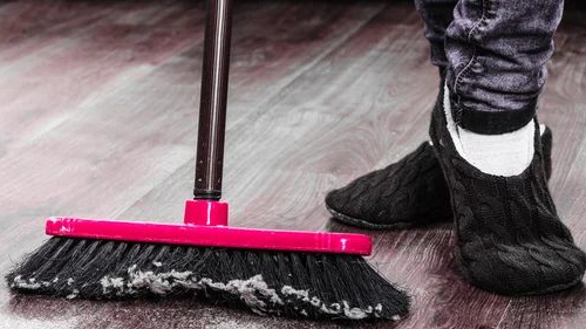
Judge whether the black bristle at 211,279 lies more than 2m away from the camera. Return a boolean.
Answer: false
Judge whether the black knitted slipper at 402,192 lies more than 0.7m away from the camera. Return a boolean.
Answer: true
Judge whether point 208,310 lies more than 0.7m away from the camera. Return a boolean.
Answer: true
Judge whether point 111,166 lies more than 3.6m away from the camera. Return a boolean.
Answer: false
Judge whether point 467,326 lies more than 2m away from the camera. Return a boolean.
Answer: false
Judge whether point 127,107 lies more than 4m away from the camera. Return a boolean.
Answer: false
